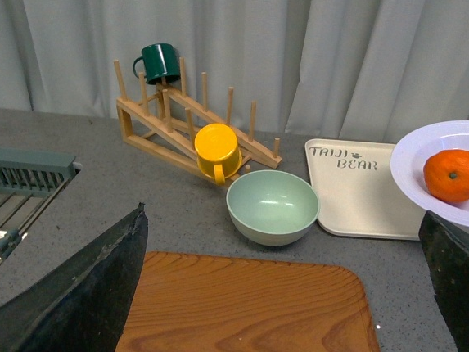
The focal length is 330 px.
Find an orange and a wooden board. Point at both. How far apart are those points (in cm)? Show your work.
Orange: pixel (456, 176), depth ≈ 44.9 cm
Wooden board: pixel (197, 302), depth ≈ 38.4 cm
Gap in the image plane ≈ 37.7 cm
Depth gap = 44.9 − 38.4 = 6.5 cm
Distance = √(gap in the image plane² + depth gap²) = √(37.7² + 6.5²) = 38.3 cm
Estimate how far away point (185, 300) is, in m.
0.385
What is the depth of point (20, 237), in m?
0.492
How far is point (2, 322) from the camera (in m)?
0.058
